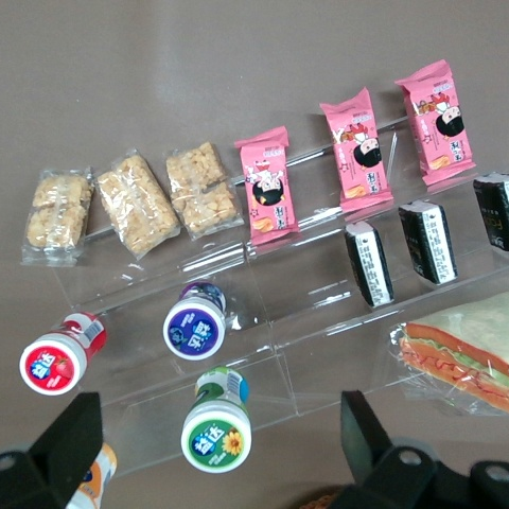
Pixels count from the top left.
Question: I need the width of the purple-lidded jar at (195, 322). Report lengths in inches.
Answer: about 2.1 inches

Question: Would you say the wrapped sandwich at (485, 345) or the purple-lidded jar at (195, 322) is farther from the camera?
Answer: the purple-lidded jar

